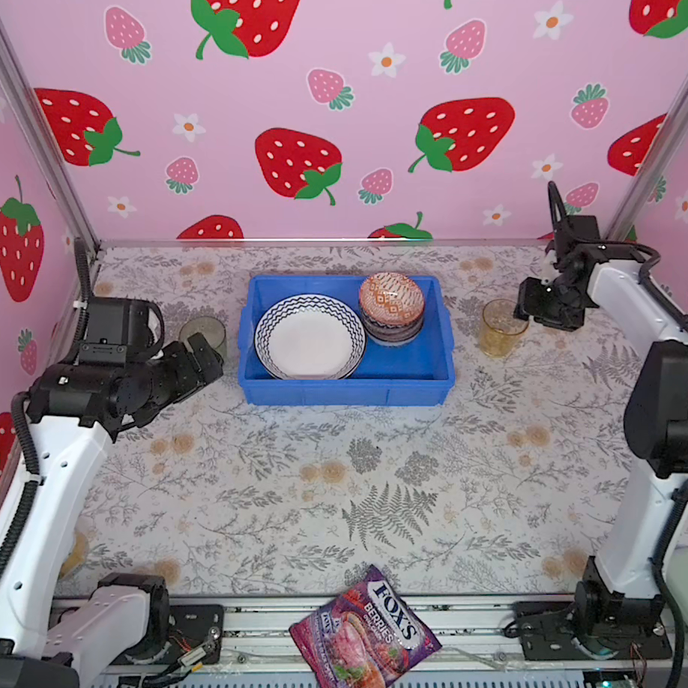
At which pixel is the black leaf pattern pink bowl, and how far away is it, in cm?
(396, 341), 99.4 cm
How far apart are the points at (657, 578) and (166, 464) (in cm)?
70.9
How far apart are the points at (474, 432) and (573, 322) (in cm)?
25.0
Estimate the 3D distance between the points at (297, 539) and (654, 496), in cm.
49.8
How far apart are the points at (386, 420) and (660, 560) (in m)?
0.450
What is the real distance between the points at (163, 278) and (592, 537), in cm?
92.6
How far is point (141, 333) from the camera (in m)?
0.604
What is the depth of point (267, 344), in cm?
102.6
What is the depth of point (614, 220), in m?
1.231
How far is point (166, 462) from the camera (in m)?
0.922
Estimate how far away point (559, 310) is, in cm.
85.8
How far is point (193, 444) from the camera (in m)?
0.941
